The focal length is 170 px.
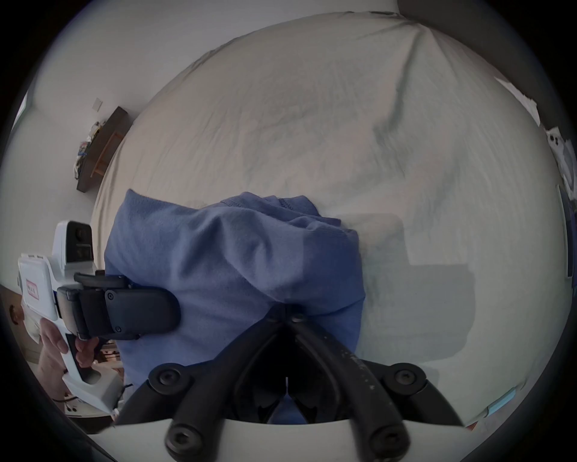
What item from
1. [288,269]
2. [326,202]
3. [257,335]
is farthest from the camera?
[326,202]

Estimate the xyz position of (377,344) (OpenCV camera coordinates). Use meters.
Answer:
(0.057, 0.072, 0.084)

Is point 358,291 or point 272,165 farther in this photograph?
point 272,165

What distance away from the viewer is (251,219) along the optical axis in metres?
0.11

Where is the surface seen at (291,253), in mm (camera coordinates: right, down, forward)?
(2, 13, 96)

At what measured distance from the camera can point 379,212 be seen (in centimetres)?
10.3

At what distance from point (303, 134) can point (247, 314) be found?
0.523ft

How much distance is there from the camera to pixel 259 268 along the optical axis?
3.98 inches

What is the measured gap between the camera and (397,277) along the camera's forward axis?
0.09m

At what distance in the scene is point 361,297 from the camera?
0.316 feet

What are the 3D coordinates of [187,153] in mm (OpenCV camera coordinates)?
(-147, -112, 203)

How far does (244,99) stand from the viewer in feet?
0.65

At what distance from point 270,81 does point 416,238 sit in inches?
10.92

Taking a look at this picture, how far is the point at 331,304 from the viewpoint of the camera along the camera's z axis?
0.10 metres

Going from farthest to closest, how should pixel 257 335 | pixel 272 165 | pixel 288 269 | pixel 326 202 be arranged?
pixel 272 165
pixel 326 202
pixel 288 269
pixel 257 335

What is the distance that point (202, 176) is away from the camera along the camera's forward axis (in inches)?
6.87

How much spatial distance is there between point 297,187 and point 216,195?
3.31 inches

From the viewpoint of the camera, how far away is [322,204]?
0.12m

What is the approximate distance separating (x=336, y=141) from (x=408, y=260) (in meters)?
0.11

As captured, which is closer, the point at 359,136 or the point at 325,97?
the point at 359,136

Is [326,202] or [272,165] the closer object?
[326,202]

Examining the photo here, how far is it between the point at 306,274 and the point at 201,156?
0.637 feet

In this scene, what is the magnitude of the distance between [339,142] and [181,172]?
0.660ft
